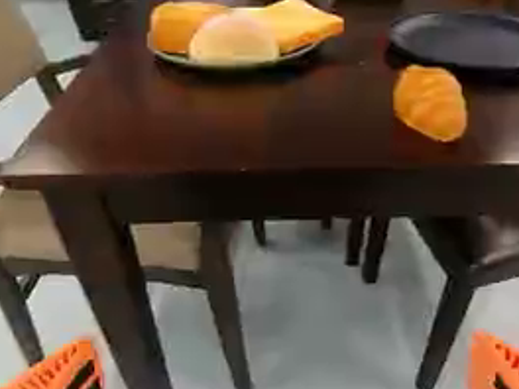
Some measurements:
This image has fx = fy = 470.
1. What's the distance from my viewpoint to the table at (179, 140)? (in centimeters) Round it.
Somewhere near 47 centimeters.
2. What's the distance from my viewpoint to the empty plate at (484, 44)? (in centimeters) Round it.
Somewhere near 70 centimeters.
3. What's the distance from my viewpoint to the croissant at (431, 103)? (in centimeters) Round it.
Somewhere near 47 centimeters.
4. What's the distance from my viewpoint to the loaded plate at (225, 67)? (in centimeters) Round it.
Somewhere near 60 centimeters.
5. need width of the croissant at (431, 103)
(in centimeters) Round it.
About 7 centimeters across.
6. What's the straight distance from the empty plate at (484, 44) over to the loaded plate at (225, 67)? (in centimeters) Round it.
Around 39 centimeters, point to point.
